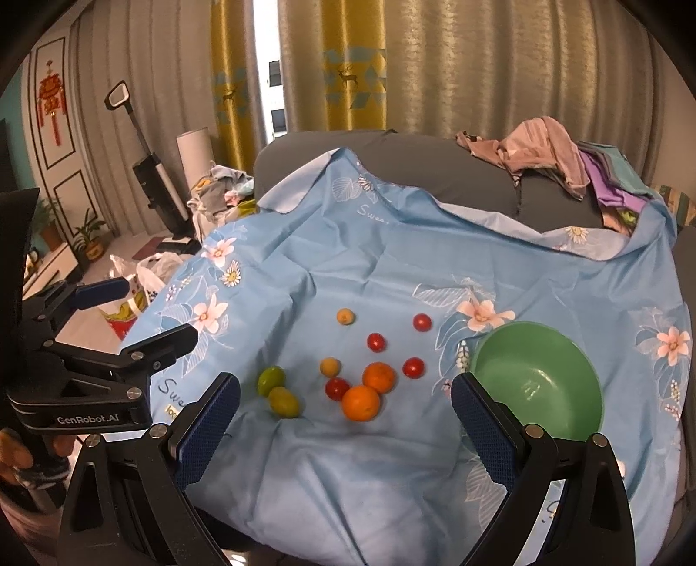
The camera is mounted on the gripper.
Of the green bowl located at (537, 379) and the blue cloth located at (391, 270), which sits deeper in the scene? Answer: That's the blue cloth.
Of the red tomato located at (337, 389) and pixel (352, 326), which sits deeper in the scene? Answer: That's pixel (352, 326).
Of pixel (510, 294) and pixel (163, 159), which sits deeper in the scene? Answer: That's pixel (163, 159).
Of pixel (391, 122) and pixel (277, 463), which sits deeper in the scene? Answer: That's pixel (391, 122).
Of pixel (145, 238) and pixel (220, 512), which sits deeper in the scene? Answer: That's pixel (145, 238).
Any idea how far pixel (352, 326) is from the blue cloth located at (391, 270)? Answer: It's about 143 millimeters.
